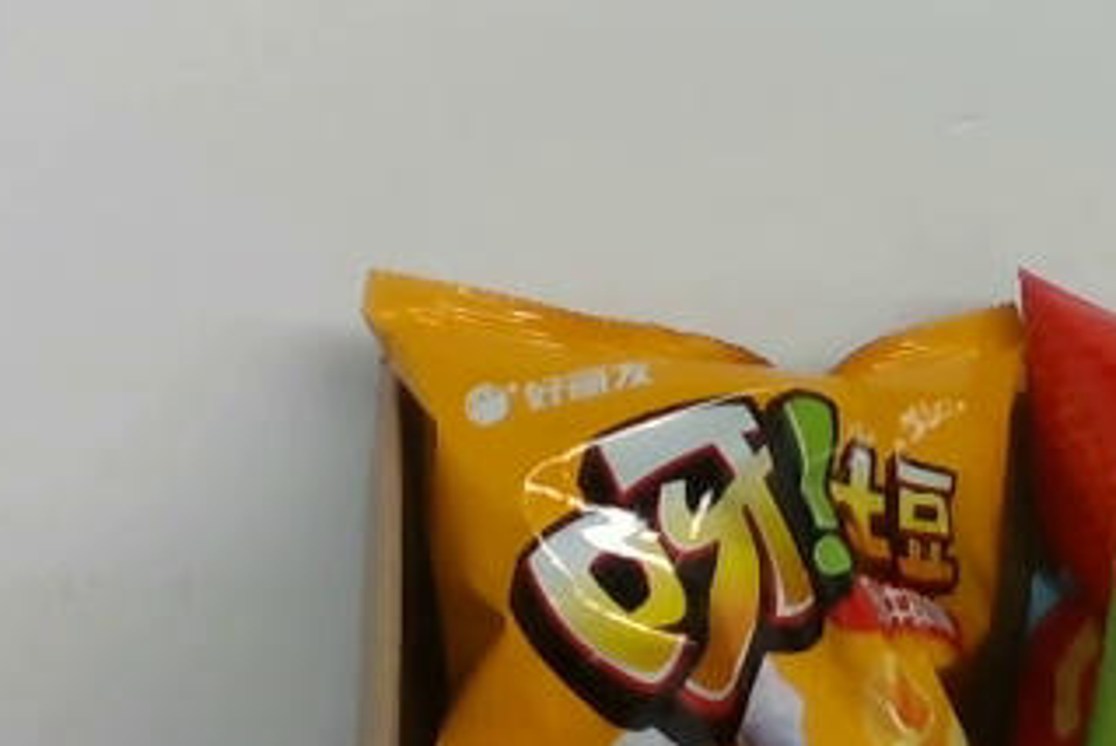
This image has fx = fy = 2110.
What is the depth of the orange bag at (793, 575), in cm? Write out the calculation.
Physical size ≈ 14.5 cm
Opposite edges: (436, 568), (996, 580)
Apparent size = sqrt((996 - 436)^2 + (580 - 568)^2) = 560 px
Depth = focal length * physical size / apparent size = 2110 * 14.5 / 560 = 54.6 cm
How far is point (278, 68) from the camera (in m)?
0.530
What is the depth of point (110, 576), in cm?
59.8
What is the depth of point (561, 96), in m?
0.543
